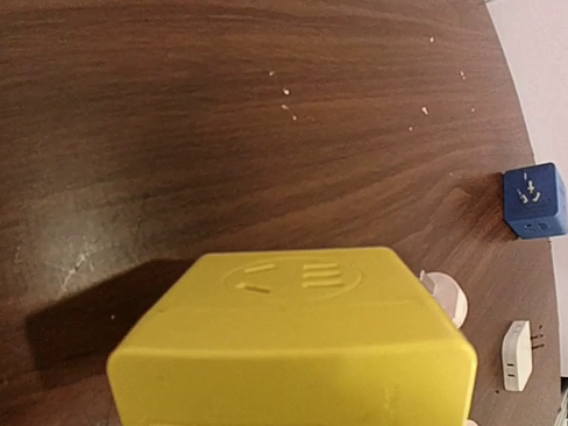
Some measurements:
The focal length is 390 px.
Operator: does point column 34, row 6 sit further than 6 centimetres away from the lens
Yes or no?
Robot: yes
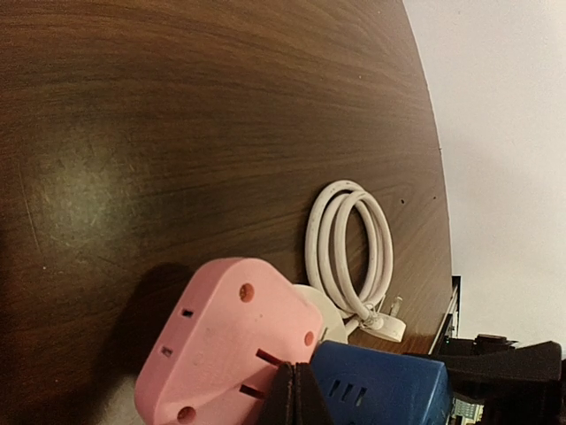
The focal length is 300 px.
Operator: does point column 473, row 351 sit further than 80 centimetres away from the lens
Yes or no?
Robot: no
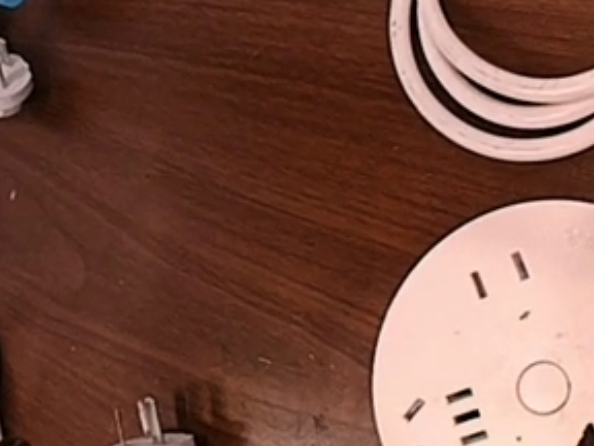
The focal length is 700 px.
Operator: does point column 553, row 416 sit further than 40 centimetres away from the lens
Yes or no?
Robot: no
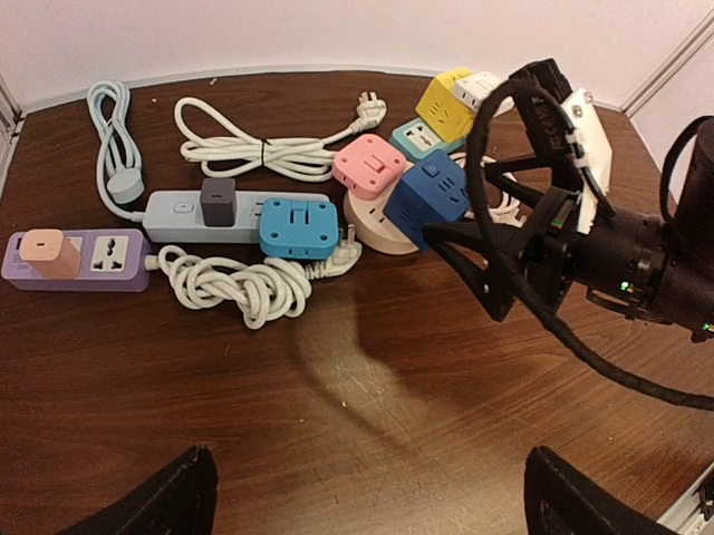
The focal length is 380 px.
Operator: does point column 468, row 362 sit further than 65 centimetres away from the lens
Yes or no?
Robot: no
